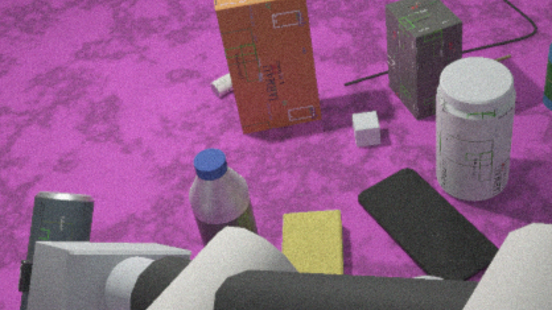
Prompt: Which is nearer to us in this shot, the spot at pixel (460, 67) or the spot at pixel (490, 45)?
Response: The spot at pixel (460, 67)

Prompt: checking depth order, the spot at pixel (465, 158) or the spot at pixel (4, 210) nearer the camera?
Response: The spot at pixel (465, 158)

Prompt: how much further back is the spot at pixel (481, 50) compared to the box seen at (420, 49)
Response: 15 cm

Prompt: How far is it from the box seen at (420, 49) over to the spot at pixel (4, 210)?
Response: 51 cm

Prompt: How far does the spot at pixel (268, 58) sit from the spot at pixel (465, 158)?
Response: 25 cm

